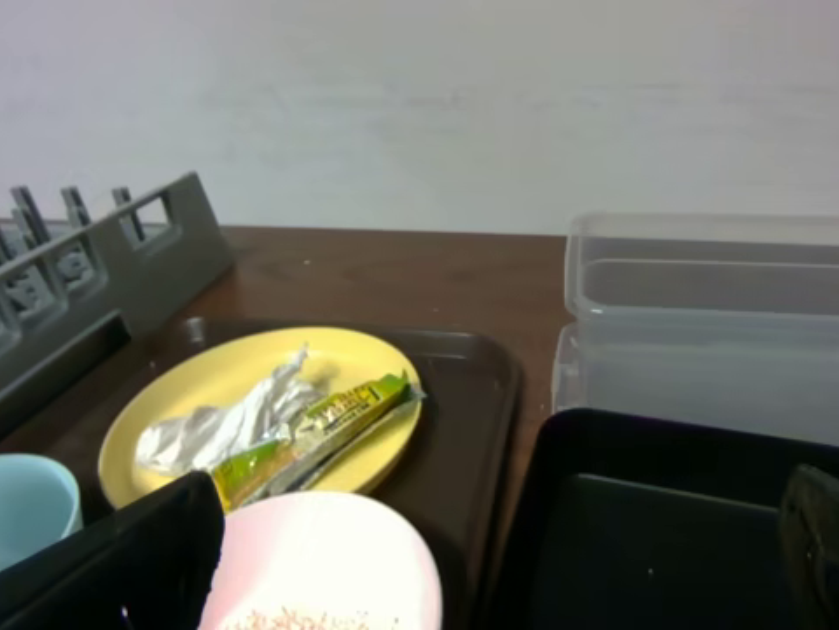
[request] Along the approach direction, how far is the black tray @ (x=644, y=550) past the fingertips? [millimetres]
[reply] Approximately 132mm
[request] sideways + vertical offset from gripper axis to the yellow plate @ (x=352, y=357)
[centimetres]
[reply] 10.0cm left, then 12.7cm down
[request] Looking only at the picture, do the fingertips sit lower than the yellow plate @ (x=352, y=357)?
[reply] Yes
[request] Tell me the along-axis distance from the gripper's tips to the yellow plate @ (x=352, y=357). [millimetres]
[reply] Approximately 284mm
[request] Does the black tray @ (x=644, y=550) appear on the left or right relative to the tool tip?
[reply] Right
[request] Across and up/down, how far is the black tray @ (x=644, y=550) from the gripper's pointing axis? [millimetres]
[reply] 75mm right, then 149mm down
